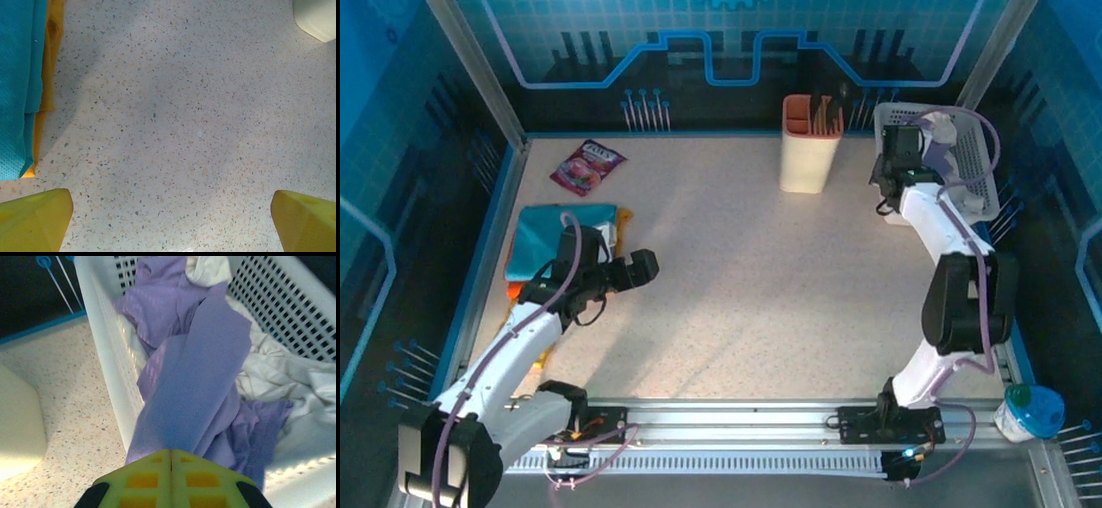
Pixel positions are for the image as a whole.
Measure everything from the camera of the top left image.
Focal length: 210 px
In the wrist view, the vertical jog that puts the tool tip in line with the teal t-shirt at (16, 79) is 0.042 meters up.
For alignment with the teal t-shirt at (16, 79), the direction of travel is left.
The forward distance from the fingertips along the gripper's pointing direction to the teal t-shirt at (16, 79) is 0.055 meters.
